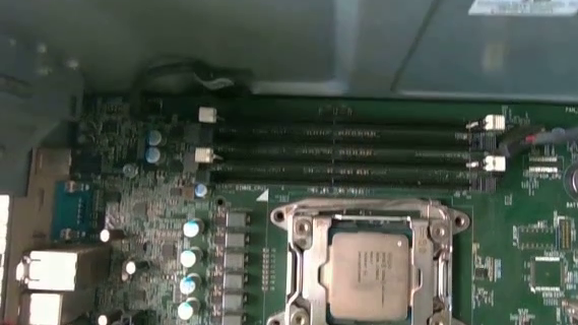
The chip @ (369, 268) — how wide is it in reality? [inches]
1.7 inches, roughly.
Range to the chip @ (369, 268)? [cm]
It's 20.0 centimetres away.
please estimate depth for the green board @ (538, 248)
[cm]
Approximately 20.7 centimetres.
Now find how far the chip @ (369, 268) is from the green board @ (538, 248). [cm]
9.0 centimetres or so.
